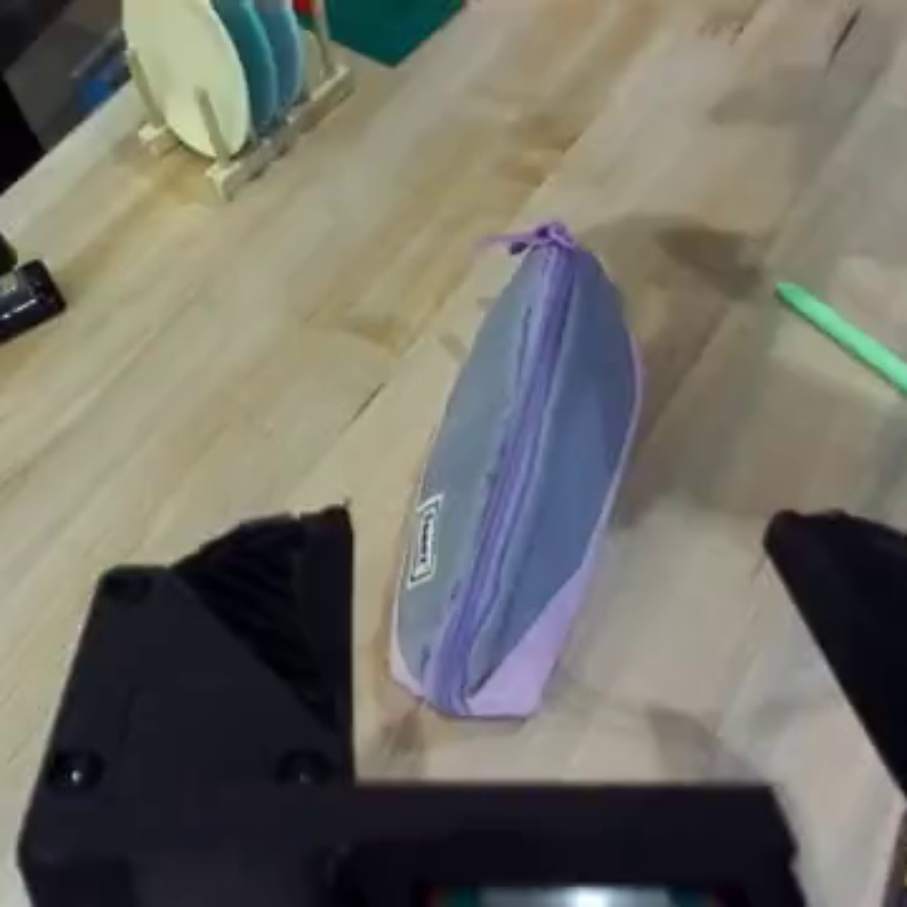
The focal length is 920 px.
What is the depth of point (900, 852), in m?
0.36
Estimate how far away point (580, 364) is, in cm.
39.6
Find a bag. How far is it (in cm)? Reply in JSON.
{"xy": [537, 429], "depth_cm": 37.1}
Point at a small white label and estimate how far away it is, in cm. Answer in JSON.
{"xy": [424, 542], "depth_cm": 39.3}
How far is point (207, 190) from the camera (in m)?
0.60
